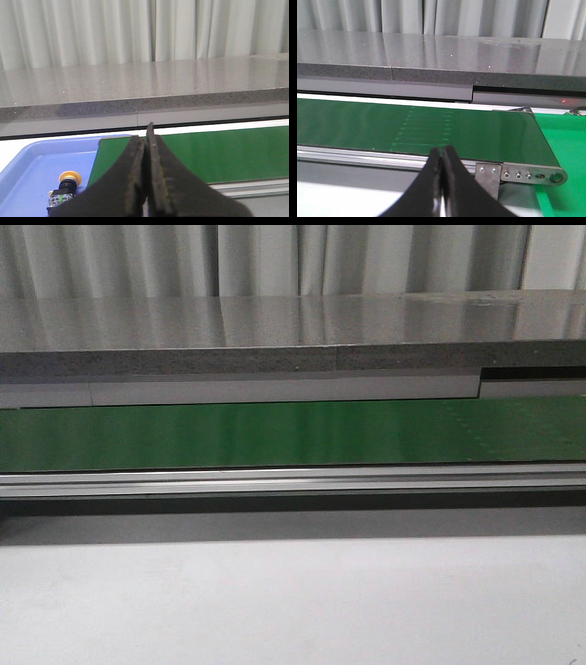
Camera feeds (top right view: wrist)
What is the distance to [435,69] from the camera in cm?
58.3

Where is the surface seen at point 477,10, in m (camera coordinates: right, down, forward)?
(0.188, -0.466, 1.127)

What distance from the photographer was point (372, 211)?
30.9cm

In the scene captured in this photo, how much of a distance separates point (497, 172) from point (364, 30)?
3.892 feet

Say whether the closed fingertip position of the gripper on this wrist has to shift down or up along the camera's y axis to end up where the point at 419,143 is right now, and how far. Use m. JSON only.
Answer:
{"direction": "down", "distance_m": 0.028}

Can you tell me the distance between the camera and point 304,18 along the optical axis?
49.48 inches

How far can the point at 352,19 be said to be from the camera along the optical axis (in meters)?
1.222

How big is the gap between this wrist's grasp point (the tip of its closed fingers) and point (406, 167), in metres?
0.216

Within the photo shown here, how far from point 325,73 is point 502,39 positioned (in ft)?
2.546

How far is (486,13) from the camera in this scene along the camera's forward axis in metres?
1.146

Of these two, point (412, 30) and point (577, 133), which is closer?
point (577, 133)

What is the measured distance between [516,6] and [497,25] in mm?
124

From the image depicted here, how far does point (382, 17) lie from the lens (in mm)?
1195

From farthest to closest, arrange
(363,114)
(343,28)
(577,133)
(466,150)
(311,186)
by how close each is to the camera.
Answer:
(343,28) → (577,133) → (363,114) → (311,186) → (466,150)

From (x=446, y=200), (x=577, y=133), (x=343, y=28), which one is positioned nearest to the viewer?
(x=446, y=200)

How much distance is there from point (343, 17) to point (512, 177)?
1.276 metres

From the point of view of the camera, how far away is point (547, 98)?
59.8cm

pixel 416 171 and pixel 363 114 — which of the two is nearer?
pixel 416 171

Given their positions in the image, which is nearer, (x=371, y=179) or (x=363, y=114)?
(x=371, y=179)

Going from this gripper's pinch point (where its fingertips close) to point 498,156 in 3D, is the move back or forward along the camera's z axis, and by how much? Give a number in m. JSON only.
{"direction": "forward", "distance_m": 0.189}

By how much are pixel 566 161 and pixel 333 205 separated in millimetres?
389

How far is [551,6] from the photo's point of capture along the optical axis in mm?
1037

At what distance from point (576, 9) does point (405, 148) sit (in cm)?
107.6

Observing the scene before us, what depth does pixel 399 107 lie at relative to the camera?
43.5cm

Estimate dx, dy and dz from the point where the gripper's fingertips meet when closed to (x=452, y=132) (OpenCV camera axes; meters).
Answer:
(0.016, 0.016, 0.242)

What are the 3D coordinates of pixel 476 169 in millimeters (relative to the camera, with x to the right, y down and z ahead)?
(49, 90, 302)

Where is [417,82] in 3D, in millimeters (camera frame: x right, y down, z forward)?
(-62, -57, 603)
